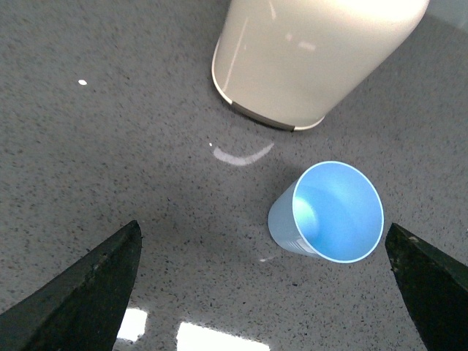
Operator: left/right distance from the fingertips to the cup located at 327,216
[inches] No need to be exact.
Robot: 3 in right, more or less.
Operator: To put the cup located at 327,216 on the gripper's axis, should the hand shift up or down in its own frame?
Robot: Shift down.
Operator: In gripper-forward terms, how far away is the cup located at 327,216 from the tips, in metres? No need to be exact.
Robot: 0.15 m more.
